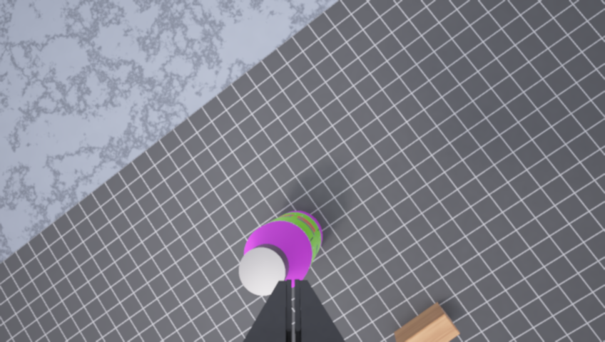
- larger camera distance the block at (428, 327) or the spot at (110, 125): The spot at (110, 125).
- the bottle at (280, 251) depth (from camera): 22.4 centimeters.
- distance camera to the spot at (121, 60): 141.0 centimeters.
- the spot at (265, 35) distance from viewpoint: 131.8 centimeters.
